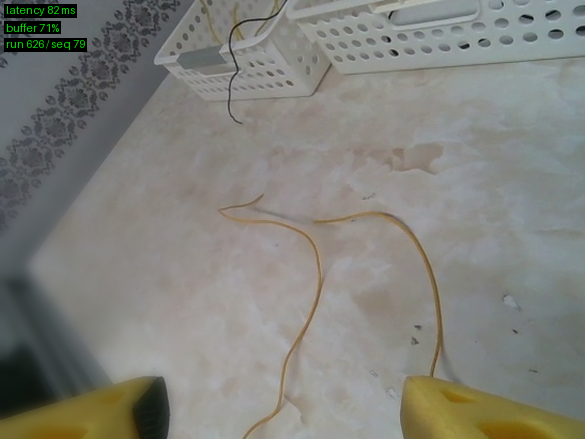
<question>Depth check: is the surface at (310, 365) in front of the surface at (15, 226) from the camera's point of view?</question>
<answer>yep</answer>
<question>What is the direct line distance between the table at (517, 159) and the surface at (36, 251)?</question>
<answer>about 69.7 cm</answer>
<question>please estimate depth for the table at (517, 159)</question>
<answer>about 26.8 cm</answer>
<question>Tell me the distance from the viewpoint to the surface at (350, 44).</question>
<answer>about 36.7 cm</answer>
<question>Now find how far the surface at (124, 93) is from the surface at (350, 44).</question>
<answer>about 49.2 cm</answer>
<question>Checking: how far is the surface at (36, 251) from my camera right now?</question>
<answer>about 67.2 cm</answer>
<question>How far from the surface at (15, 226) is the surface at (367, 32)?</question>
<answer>about 60.1 cm</answer>
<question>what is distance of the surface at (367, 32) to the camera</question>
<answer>about 34.5 cm</answer>
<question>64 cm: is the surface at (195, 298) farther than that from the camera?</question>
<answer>nope</answer>
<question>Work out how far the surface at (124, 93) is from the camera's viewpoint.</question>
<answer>about 71.9 cm</answer>
